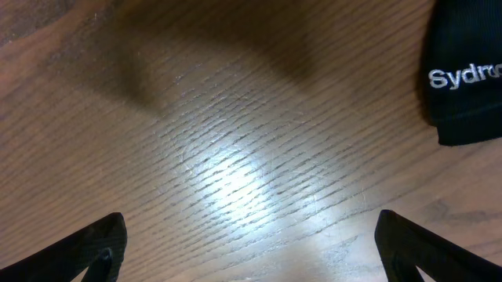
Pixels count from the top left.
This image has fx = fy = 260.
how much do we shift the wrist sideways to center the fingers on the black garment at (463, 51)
right 9.9 centimetres

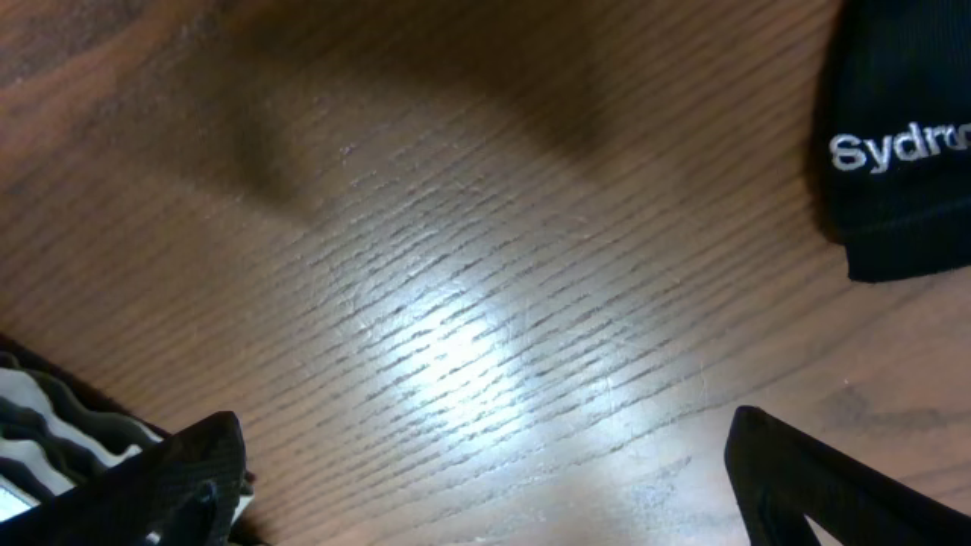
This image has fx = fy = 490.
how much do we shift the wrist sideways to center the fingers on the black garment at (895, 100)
right 9.9 centimetres

